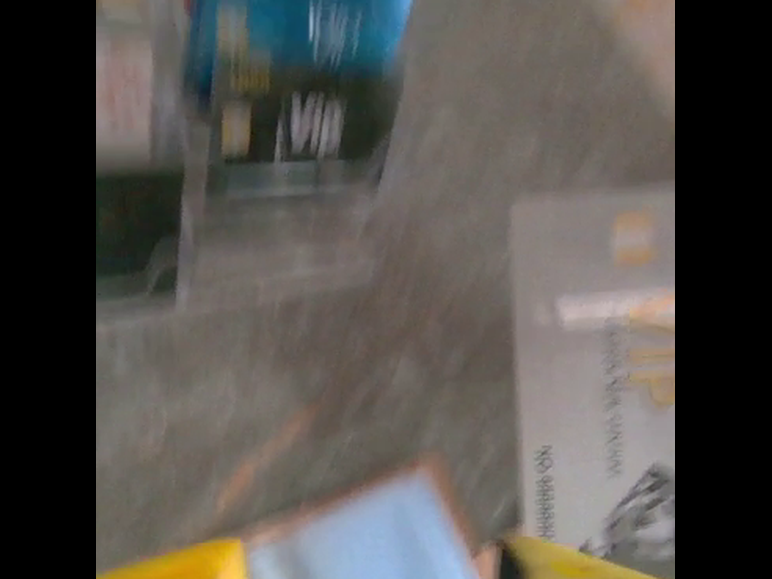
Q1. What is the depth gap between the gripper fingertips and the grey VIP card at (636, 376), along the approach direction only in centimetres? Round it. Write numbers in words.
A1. six centimetres

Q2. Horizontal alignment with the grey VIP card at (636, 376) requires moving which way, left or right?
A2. right

